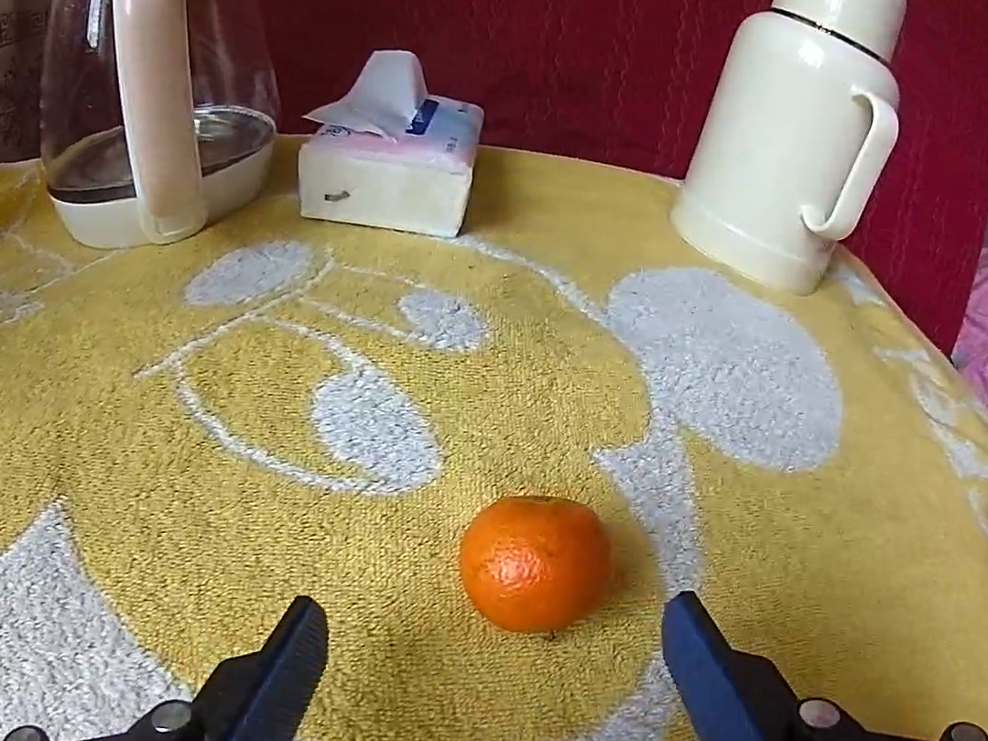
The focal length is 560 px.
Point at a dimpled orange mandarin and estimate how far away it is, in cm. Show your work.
Pixel: (533, 558)
Opposite edges: (460, 563), (611, 563)
Apparent span = 611 - 460 = 151 px
True span: about 3.8 cm
Depth = focal length * true span / apparent span = 560 * 3.8 / 151 = 14.1 cm
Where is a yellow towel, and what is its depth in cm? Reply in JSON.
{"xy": [59, 474], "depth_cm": 15.0}
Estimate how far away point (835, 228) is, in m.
0.276
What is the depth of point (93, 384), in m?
0.176
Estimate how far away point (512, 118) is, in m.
0.705
